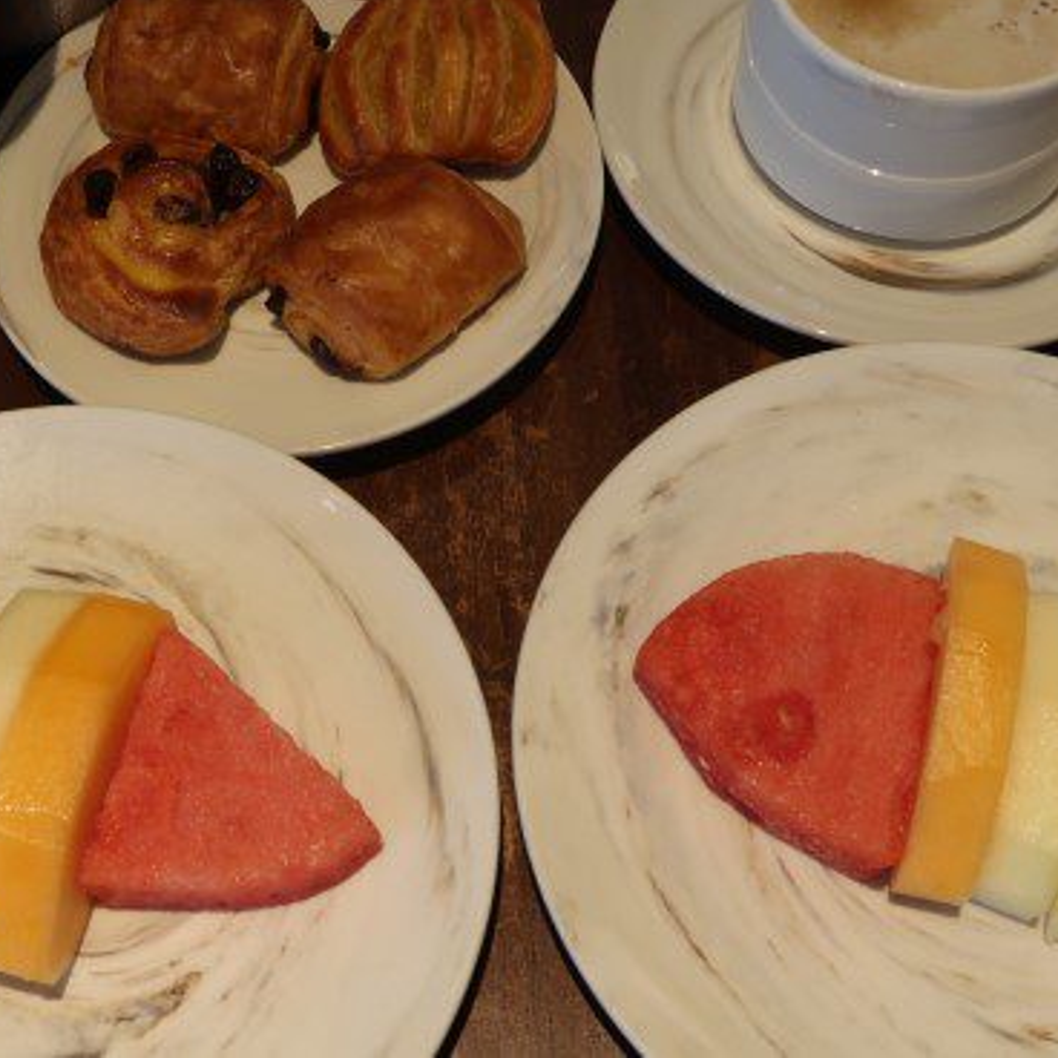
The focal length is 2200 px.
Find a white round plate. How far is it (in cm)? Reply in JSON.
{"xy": [812, 254], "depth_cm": 63.3}
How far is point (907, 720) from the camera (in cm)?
53.0
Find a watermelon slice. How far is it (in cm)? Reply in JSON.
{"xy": [806, 697], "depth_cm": 53.4}
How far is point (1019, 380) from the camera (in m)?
0.588
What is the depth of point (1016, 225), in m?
0.636
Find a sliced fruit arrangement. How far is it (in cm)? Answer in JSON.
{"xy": [24, 786], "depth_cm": 51.6}
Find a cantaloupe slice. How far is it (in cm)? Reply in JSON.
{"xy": [53, 792], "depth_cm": 51.5}
